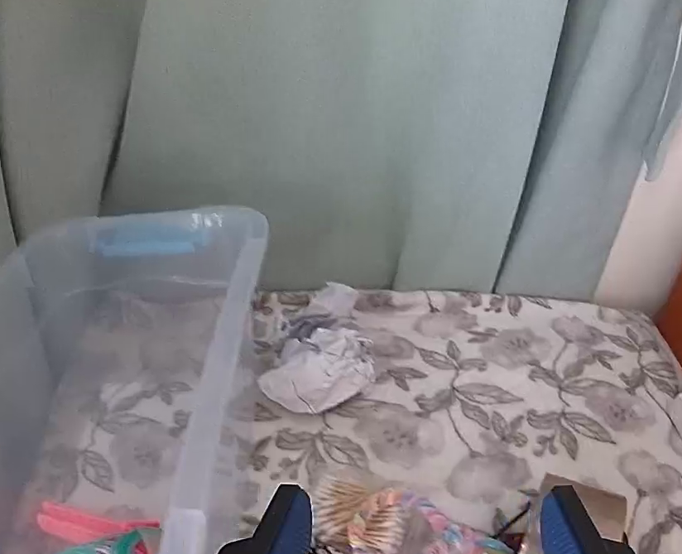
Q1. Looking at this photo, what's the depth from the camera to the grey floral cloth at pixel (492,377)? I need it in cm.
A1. 44.9

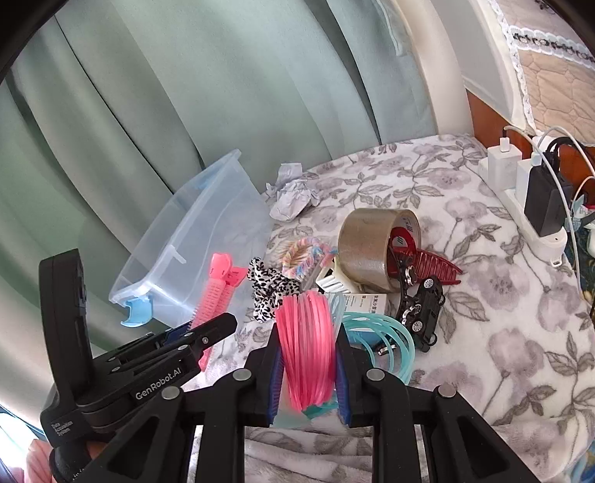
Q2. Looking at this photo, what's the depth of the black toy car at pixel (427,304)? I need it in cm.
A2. 18.5

